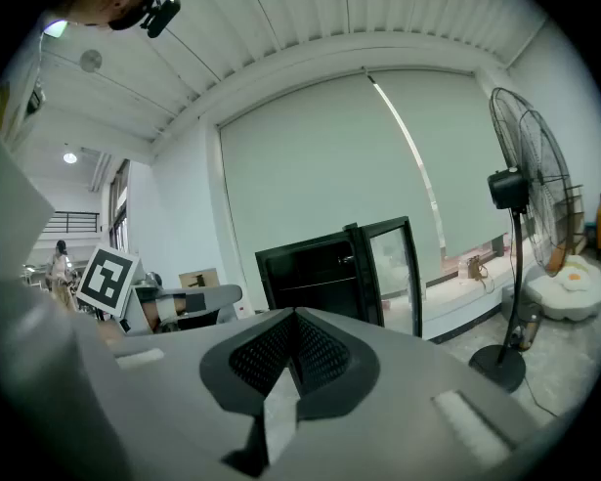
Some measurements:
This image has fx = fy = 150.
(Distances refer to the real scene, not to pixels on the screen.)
1. Straight-line distance, the spot at (218, 270) to the spot at (209, 207)?
562 mm
2. Depth to the spot at (245, 273), please.
1331 mm
3. Distance of the spot at (209, 207) from camera < 2000 mm?
yes
4. How much distance separates the camera from the spot at (311, 154)?
1102 mm
5. Based on this photo, what's the distance between the spot at (311, 154) and the spot at (203, 199)?
1040 mm
